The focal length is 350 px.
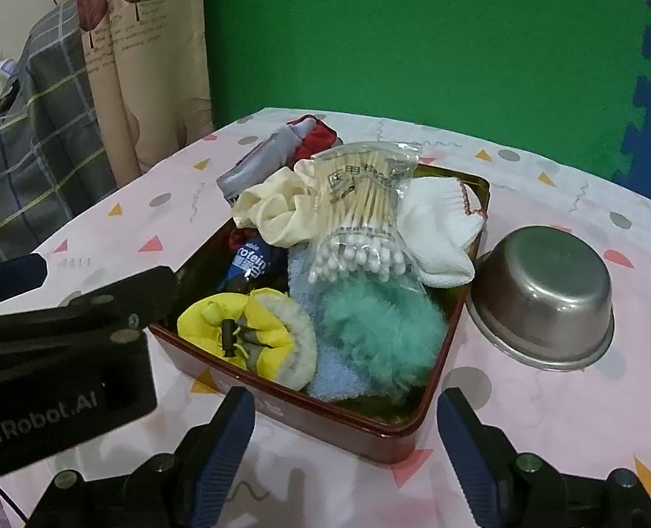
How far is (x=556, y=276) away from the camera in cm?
19.8

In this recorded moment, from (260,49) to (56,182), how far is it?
0.52 meters

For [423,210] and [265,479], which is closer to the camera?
[265,479]

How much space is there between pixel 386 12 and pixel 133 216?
0.46m

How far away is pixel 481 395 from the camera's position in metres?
0.19

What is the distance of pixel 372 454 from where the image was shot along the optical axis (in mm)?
159

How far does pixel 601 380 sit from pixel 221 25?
32.71 inches

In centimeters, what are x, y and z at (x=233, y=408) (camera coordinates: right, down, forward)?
(-2.8, 4.3, 9.7)

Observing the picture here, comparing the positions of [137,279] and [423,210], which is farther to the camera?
[423,210]

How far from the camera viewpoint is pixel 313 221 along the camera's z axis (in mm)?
211

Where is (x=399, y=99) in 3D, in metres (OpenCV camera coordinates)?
(0.112, -0.261, 0.505)

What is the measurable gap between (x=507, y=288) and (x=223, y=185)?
20.9cm

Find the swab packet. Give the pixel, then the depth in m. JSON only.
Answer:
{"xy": [357, 222], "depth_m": 0.176}

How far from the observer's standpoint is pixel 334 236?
6.85 inches

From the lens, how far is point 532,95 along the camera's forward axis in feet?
1.25

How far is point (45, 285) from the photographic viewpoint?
1.027 feet

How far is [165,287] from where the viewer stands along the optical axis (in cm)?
12.1
